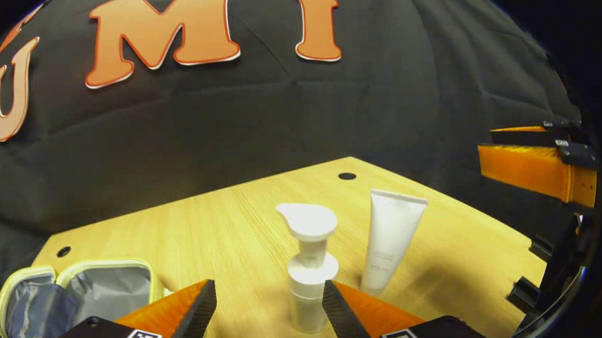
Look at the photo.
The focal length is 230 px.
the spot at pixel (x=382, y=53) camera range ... 70.4 centimetres
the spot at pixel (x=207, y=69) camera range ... 45.6 centimetres
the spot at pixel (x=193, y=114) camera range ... 48.8 centimetres
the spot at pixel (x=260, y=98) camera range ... 56.3 centimetres
